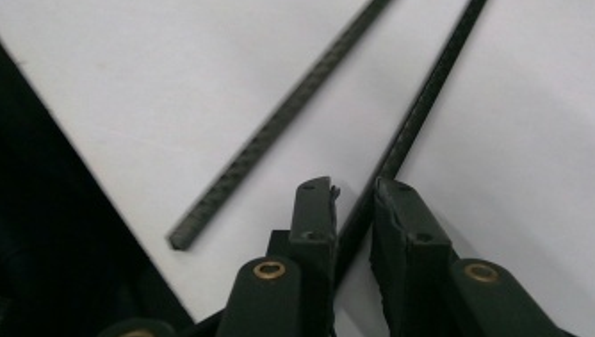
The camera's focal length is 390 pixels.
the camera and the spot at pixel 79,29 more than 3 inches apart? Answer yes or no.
Yes.
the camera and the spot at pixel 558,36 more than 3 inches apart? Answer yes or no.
Yes.
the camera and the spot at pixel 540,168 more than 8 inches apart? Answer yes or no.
No.
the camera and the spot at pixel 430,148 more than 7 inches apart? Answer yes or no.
No.
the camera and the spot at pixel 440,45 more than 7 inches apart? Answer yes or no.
No.
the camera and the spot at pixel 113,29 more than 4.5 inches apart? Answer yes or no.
Yes.
